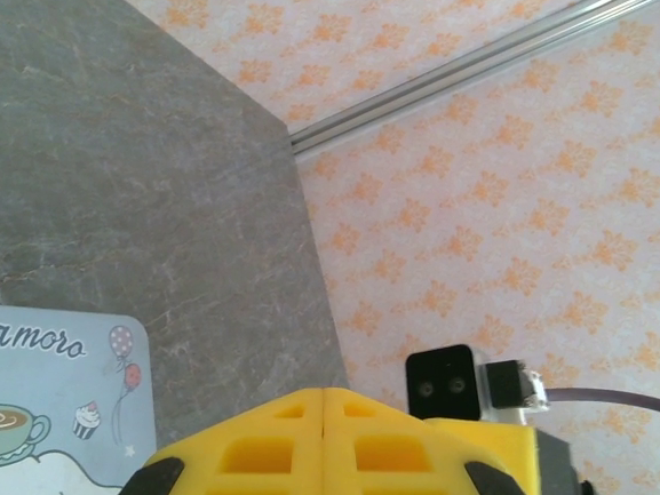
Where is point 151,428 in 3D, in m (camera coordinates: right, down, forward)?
(-0.096, 0.097, 0.238)

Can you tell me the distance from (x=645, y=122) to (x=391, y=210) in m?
0.374

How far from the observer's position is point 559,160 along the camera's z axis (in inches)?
26.14

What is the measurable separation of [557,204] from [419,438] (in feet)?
2.205

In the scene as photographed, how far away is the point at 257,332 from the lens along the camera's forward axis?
50.0cm

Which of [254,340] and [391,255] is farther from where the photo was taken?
[391,255]

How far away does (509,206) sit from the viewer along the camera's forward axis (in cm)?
68.3

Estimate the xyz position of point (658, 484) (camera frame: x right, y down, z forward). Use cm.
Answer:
(40.4, 29.2, 56.5)

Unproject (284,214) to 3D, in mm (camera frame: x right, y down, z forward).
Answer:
(-68, -49, 663)

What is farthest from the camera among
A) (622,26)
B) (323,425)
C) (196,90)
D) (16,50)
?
(622,26)

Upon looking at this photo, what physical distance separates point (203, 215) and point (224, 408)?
0.196 meters

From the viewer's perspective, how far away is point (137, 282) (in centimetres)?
36.1

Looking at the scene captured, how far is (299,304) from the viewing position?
0.615 m

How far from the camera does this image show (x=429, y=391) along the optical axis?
236 mm

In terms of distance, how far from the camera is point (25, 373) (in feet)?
0.613

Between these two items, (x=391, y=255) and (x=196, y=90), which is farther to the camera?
(x=391, y=255)

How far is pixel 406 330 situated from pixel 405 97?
1.259ft

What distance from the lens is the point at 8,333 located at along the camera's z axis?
0.608 ft

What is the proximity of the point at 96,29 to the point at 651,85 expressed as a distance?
2.294 feet

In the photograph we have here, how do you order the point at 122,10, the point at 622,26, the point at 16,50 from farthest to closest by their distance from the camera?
the point at 622,26 → the point at 122,10 → the point at 16,50

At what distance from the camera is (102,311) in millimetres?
321

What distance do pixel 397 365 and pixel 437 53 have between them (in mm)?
492

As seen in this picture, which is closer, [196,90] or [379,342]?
[196,90]
